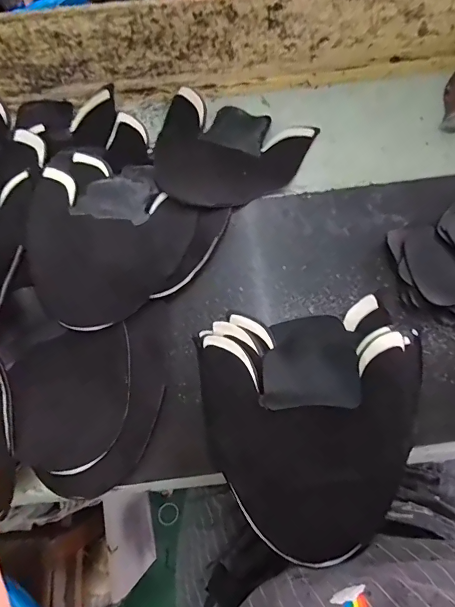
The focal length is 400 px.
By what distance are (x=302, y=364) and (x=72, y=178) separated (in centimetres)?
35.1

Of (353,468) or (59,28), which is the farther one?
(59,28)

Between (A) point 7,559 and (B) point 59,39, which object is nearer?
(B) point 59,39

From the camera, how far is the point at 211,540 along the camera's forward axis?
0.441 meters

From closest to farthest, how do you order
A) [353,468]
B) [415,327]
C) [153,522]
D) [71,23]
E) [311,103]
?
1. [353,468]
2. [415,327]
3. [71,23]
4. [311,103]
5. [153,522]

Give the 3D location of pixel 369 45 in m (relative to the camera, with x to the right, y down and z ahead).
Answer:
(0.190, -0.343, 0.555)

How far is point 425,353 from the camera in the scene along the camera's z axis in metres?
0.406

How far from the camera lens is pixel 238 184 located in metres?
0.500

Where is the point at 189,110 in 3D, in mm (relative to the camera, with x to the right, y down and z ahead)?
(-52, -265, 571)

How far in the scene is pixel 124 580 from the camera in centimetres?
76.8

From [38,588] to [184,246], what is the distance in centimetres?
59.5

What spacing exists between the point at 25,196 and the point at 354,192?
15.30 inches

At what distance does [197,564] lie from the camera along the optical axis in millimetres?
439

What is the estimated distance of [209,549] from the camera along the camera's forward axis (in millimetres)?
438

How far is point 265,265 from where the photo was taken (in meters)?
0.450

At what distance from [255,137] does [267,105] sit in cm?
6.1

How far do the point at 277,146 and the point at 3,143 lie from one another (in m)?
0.366

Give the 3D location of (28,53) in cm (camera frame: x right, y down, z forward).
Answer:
(-24.8, -31.0, 52.0)

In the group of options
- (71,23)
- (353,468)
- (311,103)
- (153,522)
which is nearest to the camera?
(353,468)

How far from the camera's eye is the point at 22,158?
0.537 m

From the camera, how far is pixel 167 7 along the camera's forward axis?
48.3 centimetres

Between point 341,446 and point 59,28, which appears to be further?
point 59,28

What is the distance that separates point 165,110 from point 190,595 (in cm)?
61.9
